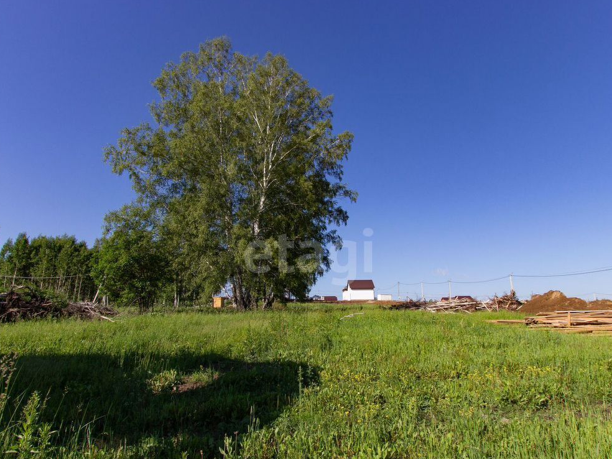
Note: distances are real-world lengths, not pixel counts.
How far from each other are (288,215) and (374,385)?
15696mm

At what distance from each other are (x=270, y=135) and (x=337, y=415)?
55.6 ft

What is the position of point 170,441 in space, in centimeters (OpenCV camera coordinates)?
(-147, 228, 323)

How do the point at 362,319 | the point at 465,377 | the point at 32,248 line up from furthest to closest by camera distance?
the point at 32,248
the point at 362,319
the point at 465,377

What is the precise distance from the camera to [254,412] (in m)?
4.12

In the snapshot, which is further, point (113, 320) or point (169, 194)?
point (169, 194)

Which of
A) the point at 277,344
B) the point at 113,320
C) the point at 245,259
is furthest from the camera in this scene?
the point at 245,259

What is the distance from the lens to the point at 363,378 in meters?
5.20

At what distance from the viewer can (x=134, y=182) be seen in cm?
1848

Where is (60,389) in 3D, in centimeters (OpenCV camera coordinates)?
(-383, 250, 470)

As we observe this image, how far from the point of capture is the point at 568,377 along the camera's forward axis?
17.1ft

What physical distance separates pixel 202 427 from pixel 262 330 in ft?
18.7

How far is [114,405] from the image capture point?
4294 millimetres

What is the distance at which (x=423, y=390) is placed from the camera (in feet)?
15.5

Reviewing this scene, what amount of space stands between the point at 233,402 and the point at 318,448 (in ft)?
5.78

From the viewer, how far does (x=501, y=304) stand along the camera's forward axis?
22459mm

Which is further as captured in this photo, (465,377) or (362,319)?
(362,319)

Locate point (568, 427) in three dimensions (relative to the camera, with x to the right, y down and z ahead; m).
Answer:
(3.08, 2.32, 3.45)

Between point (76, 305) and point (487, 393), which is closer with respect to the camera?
point (487, 393)

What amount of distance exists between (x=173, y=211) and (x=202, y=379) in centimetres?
1451

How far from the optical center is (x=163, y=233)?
1778 cm

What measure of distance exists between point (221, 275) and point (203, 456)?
557 inches

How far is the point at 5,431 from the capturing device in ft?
8.86
